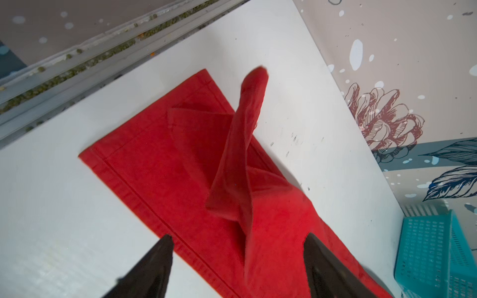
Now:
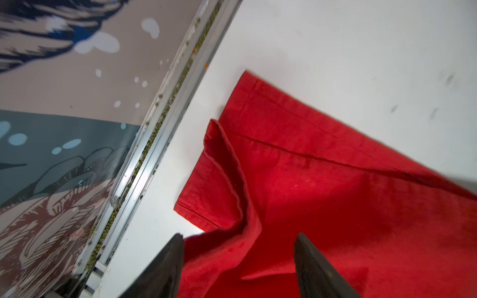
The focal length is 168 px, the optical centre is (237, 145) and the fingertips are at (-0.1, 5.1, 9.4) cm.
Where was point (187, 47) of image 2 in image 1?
[135, 28]
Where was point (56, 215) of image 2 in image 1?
out of view
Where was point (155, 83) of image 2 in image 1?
[82, 34]
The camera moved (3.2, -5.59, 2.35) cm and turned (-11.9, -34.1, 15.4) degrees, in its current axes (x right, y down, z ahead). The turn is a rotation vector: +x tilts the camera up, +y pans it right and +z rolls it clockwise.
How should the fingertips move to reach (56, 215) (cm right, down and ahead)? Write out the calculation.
Same point in image 1: out of view, so can't triangulate
Estimated depth ≈ 19.7 cm
Right of the camera ≈ -21.3 cm
Down from the camera ≈ 7.7 cm
Offset = (right, down, depth) - fingertips = (-21.3, 7.7, 19.7) - (-0.1, 5.1, 9.4) = (-21.2, 2.6, 10.3) cm
Would closing now pinch that exact spot? no
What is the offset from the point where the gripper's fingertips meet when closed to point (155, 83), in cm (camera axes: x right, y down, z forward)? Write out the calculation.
Same point in image 1: (82, 34)
Lens distortion: small, but non-square pixels can throw off triangulation
Estimated depth ≈ 23.9 cm
Right of the camera ≈ -11.8 cm
Down from the camera ≈ -8.3 cm
Offset = (right, down, depth) - fingertips = (-11.8, -8.3, 23.9) - (-0.1, 5.1, 9.4) = (-11.7, -13.4, 14.5) cm
Would closing now pinch that exact spot? no
